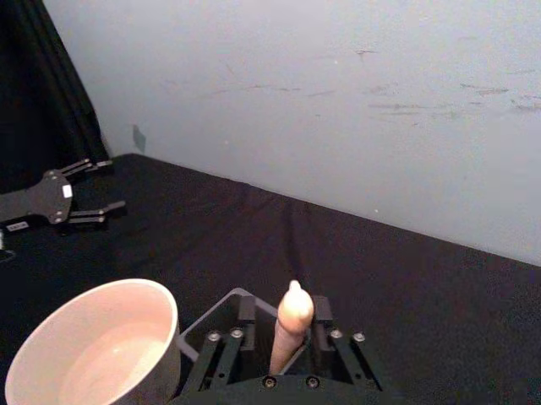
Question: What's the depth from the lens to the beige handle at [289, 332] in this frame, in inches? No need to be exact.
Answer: approx. 6 in

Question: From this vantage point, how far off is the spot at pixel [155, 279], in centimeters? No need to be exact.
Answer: approx. 43 cm

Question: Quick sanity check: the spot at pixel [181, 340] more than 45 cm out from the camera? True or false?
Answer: false

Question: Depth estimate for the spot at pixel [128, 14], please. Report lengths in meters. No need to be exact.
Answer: approx. 0.61 m

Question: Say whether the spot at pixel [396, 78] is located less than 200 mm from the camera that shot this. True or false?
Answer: false

